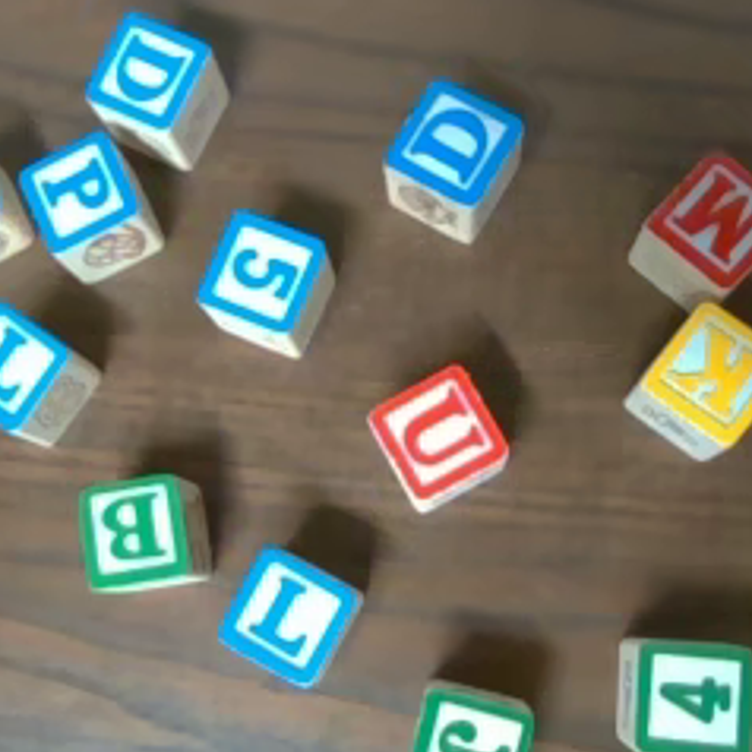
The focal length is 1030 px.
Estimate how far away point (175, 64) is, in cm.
30.7
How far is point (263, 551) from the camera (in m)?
0.29
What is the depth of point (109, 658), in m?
0.33
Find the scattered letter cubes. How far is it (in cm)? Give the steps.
Pixel: (437, 434)
Opposite edges: (411, 385), (468, 491)
Apparent span = √((468 - 411)² + (491 - 385)²) = 120 px
Real span ≈ 3.4 cm
Depth = focal length × real span / apparent span = 1030 × 3.4 / 120 = 29.2 cm
